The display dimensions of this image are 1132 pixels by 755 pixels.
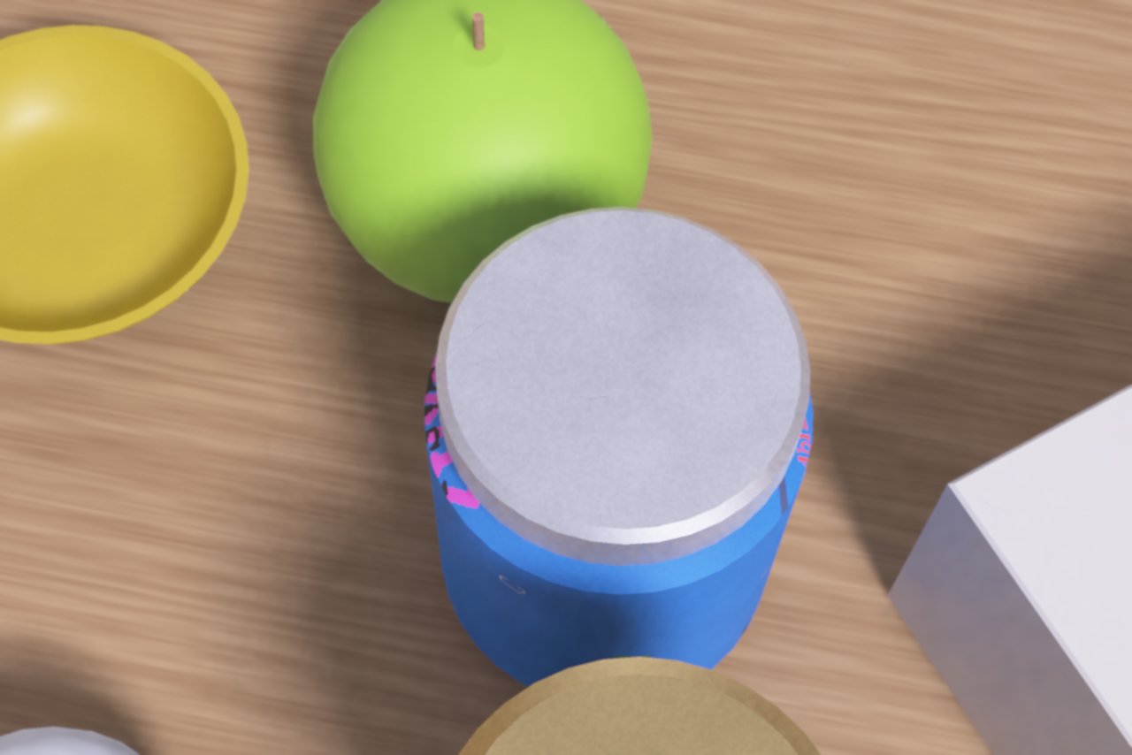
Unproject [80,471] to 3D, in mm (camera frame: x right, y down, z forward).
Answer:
(-113, 22, 427)

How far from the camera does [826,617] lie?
414 mm

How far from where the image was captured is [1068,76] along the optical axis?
481 millimetres

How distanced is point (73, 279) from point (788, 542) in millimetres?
184

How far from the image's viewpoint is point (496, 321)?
0.333 meters

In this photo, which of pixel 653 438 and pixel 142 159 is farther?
pixel 142 159

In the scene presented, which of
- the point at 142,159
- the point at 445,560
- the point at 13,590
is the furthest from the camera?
the point at 142,159

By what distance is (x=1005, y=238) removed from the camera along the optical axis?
45.9cm

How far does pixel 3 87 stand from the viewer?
17.92 inches

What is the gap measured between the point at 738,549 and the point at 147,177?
0.201 meters

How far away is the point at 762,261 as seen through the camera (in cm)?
45.5

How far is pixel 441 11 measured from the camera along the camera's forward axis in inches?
15.71

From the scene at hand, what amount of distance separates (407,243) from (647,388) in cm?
9.4

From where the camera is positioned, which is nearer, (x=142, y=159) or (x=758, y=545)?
(x=758, y=545)

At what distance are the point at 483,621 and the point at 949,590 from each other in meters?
0.098

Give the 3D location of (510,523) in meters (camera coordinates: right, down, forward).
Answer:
(-0.010, 0.026, 0.327)

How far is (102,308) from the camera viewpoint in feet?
1.441
